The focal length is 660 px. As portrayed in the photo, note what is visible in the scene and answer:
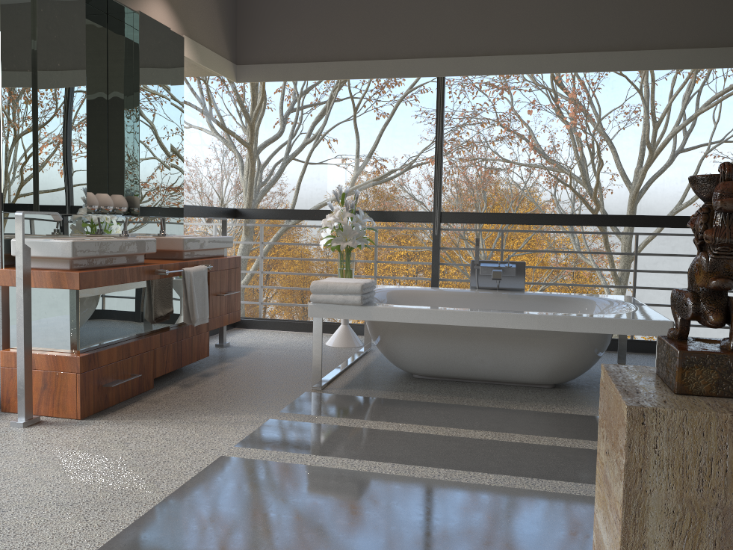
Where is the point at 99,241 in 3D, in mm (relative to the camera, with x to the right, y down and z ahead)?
(-1350, -168, 3337)

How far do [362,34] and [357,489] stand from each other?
4.19 metres

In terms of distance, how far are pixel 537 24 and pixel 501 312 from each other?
2.80m

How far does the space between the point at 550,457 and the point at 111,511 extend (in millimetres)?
1725

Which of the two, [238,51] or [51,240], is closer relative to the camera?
[51,240]

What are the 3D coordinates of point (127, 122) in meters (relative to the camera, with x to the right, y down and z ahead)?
(-1.57, -1.01, 4.35)

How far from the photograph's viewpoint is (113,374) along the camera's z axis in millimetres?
3400

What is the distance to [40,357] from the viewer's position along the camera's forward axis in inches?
125

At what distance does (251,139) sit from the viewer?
57.5 ft

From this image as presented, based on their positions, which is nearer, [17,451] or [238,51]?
[17,451]

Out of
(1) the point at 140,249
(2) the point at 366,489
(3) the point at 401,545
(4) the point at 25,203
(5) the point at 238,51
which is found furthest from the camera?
(5) the point at 238,51

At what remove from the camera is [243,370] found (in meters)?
4.31

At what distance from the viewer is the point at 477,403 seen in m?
3.64

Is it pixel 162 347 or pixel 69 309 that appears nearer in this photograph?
pixel 69 309

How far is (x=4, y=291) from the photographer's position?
3.29 meters

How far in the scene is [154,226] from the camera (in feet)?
15.0

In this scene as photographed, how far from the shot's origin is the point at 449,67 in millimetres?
5382

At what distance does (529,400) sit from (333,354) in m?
1.65

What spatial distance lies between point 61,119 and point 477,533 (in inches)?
119

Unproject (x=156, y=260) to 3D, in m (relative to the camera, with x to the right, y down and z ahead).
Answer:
(-1.33, -0.09, 4.18)

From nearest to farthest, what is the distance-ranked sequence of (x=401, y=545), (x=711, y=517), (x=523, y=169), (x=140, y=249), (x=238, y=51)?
(x=711, y=517)
(x=401, y=545)
(x=140, y=249)
(x=238, y=51)
(x=523, y=169)

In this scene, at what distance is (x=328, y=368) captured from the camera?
4.41m

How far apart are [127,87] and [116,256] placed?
1.38 metres
